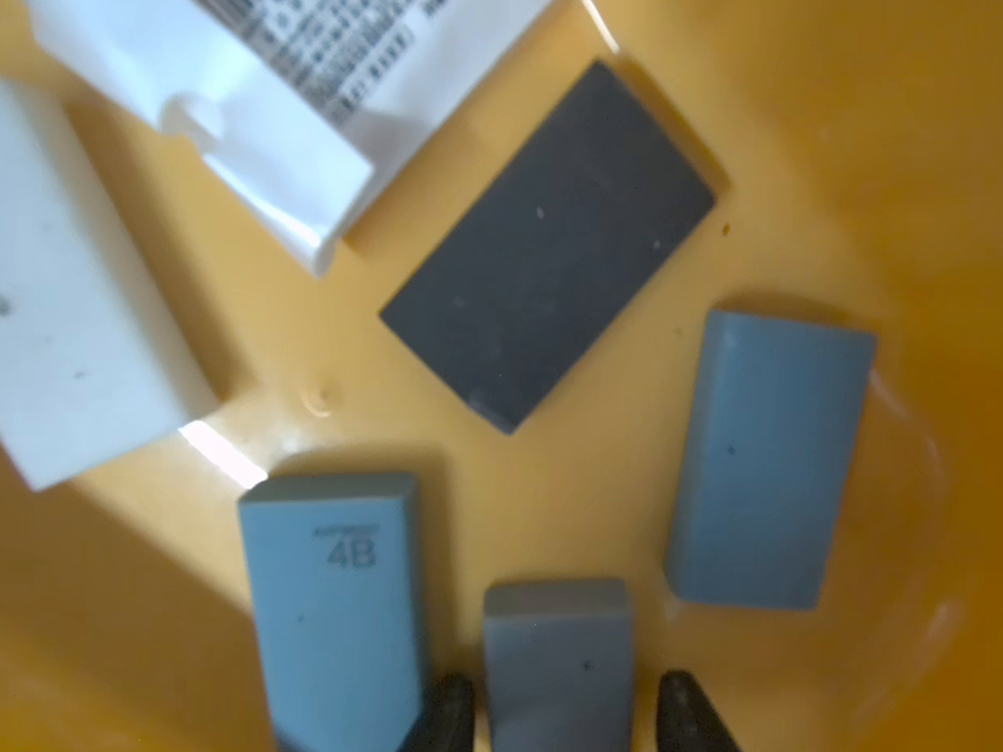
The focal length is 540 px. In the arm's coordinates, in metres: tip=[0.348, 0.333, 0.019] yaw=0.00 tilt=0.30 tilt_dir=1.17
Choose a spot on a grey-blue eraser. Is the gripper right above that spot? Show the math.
Grey-blue eraser: pixel (557, 717)
Going straight down, the gripper lands at: (554, 709)
Gap right in the image ≈ 0.000 m
Gap up in the image ≈ 0.004 m
Image right, in the arm's axes = (cos(yaw), sin(yaw)) = (cos(0.00), sin(0.00)) = (1.000, 0.000)
Image up, in the arm's axes = (-sin(yaw), cos(yaw)) = (0.000, 1.000)
Move = gap right × image right + gap up × image up = 0.000 × (1.000, 0.000) + 0.004 × (0.000, 1.000) = (0.000, 0.004) m
New position = tip + move = (0.348, 0.333) + (0.000, 0.004) = (0.348, 0.337) m
Length of the move = √(0.000² + 0.004²) = 0.004 m
Lined up (within 0.02 m)? 0.004 < 0.02, so yes
